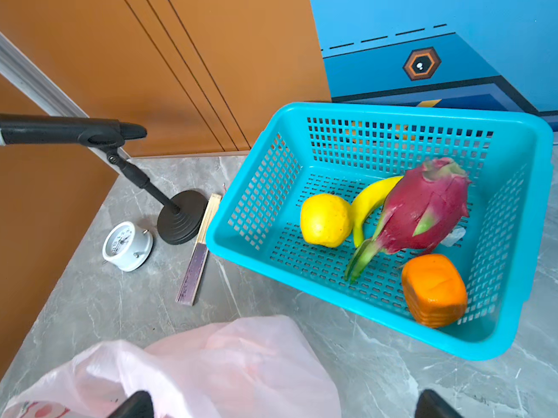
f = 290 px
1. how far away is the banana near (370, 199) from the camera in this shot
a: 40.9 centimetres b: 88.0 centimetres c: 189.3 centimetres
a
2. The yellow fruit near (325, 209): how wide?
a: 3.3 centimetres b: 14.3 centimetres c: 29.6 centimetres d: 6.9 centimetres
d
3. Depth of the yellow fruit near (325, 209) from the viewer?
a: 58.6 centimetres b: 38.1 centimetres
b
